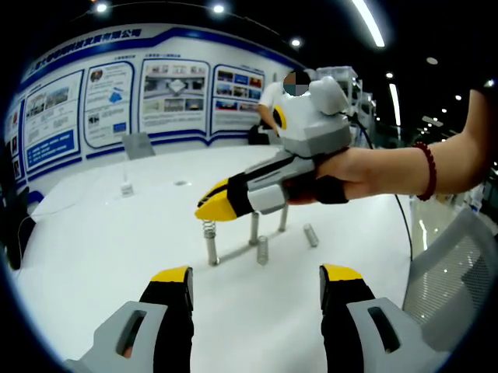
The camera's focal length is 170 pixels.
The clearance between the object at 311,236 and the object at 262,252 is 7.4 centimetres.
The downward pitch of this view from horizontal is 22 degrees.
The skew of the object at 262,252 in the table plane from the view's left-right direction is 88 degrees.
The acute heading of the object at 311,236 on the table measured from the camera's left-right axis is 88 degrees.
